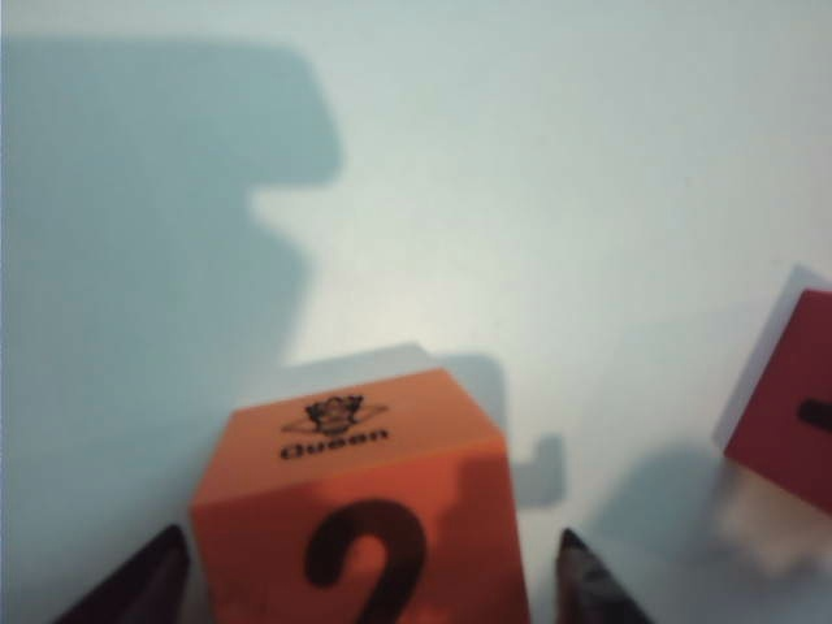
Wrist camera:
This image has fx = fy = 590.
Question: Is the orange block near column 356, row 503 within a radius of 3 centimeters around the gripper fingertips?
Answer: yes

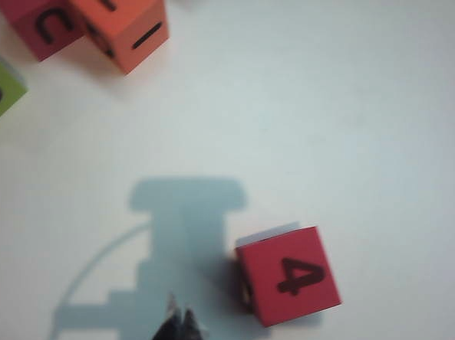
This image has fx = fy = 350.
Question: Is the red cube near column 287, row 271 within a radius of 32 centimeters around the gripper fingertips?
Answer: yes

